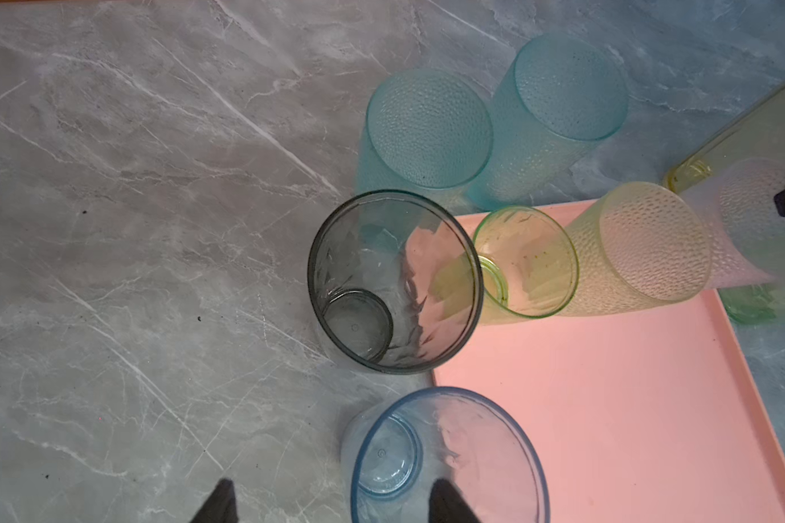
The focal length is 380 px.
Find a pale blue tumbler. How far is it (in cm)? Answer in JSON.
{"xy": [559, 104], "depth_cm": 24.4}
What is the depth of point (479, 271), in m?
0.181
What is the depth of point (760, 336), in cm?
34.7
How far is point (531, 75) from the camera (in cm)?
24.9
